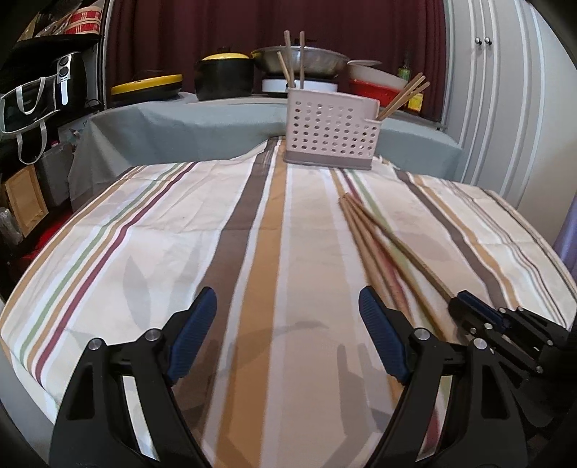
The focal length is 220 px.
Verify: the spot at pixel [203, 121] has smaller depth from the camera than the spot at pixel [315, 111]. Answer yes or no. Answer: No.
the depth at the spot at pixel [427, 382], in centimeters? Answer: Approximately 4.8 cm.
Next: the spot at pixel [249, 350] or the spot at pixel [292, 97], which is closer to the camera? Answer: The spot at pixel [249, 350].
Could you figure out which of the spot at pixel [268, 322] and the spot at pixel [411, 335] is farther away? Answer: The spot at pixel [268, 322].
Estimate, in the real 3D scene, the distance from the spot at pixel [411, 335] to the spot at pixel [315, 111]. Use centimeters. Answer: Approximately 37.6 cm.
Measure how far the spot at pixel [268, 322] and the spot at pixel [249, 350] are from each other. Use centimeters. Answer: Approximately 2.6 cm.
